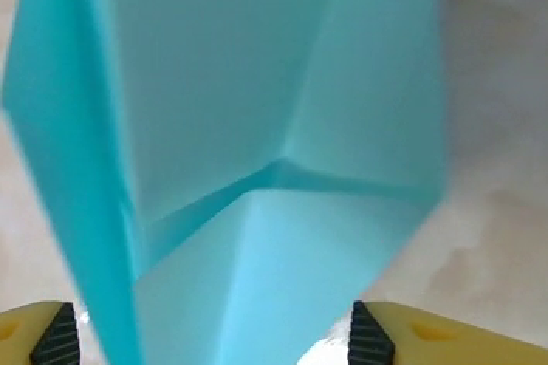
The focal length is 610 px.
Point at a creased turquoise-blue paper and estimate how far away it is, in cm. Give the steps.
Position in the image: (222, 98)
Endpoints: (8, 114), (443, 108)
Span in the image = sqrt((443 - 8)**2 + (114 - 108)**2) = 435 px
Real span ~ 10.5 cm
Depth = focal length * real span / span in the image = 610 * 10.5 / 435 = 14.7 cm
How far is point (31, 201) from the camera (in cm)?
20.0
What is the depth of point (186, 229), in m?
0.16
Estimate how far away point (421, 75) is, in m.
0.15
